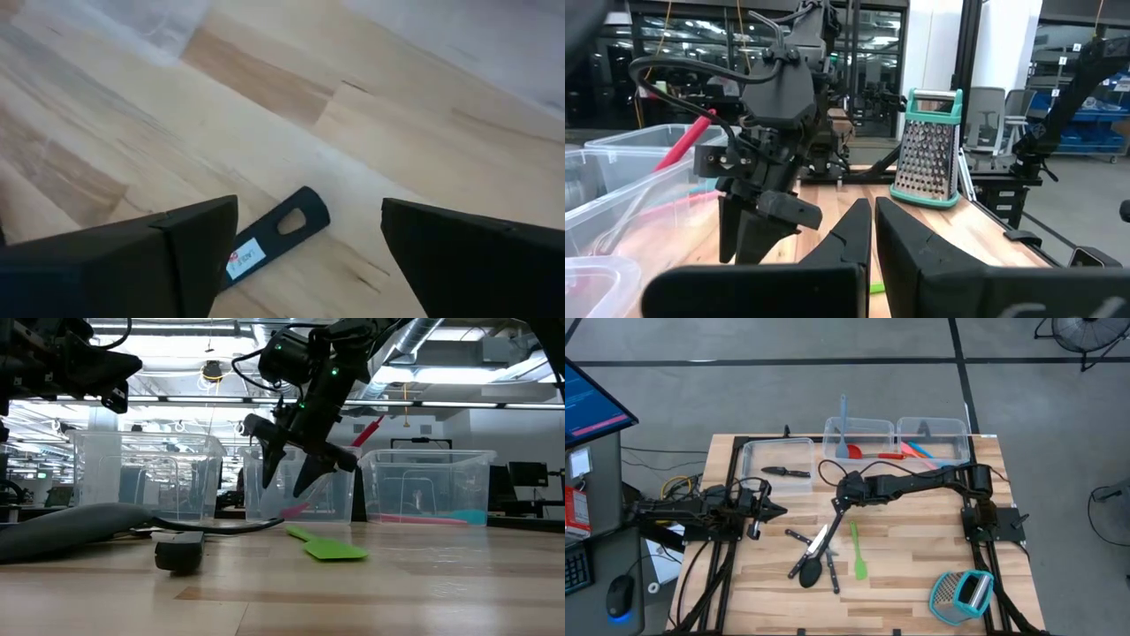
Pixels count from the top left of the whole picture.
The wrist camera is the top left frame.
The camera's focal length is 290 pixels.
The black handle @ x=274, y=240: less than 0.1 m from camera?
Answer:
No
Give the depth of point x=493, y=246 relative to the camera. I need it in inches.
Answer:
2.5 in
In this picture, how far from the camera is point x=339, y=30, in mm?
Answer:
183 mm
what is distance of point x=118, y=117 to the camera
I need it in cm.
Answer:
20.4 cm
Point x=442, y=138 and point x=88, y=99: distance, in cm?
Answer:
24.1 cm
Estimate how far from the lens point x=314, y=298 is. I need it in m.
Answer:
0.158 m
